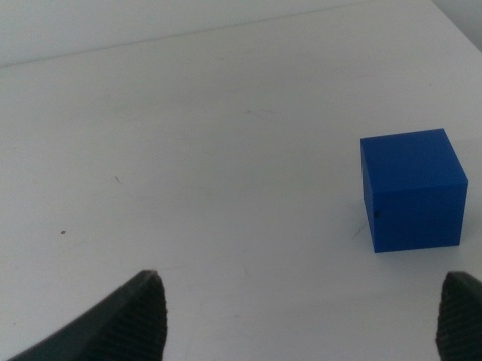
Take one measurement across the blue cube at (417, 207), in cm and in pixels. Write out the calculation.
Physical size: about 6.9 cm
Opposite edges: (410, 133), (421, 248)
Apparent size = sqrt((421 - 410)^2 + (248 - 133)^2) = 116 px
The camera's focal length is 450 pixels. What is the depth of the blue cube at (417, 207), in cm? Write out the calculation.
Distance = focal length * physical size / apparent size = 450 * 6.9 / 116 = 26.8 cm
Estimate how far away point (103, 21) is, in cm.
59.3
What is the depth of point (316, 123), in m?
0.397
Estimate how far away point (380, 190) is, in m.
0.247
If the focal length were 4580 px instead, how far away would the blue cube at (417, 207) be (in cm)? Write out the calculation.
Distance = focal length * physical size / apparent size = 4580 * 6.9 / 116 = 272.4 cm
